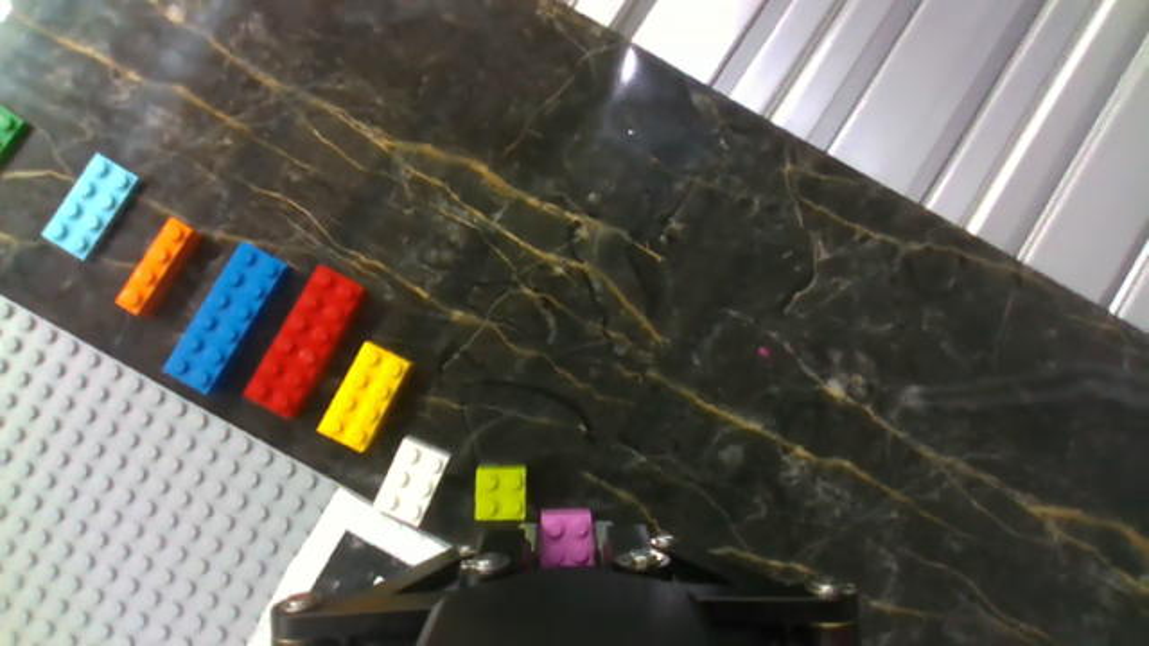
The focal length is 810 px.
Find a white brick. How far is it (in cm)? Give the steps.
Location: (413, 480)
Opposite edges: (395, 517), (428, 446)
Size in the image = sqrt((428 - 395)^2 + (517 - 446)^2) = 78 px
True size ≈ 2.5 cm
Depth = focal length * true size / size in the image = 810 * 2.5 / 78 = 26.0 cm
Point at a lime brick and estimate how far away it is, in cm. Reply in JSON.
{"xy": [499, 492], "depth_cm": 26.3}
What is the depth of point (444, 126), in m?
0.278
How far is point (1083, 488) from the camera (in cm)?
28.6
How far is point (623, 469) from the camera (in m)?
0.275
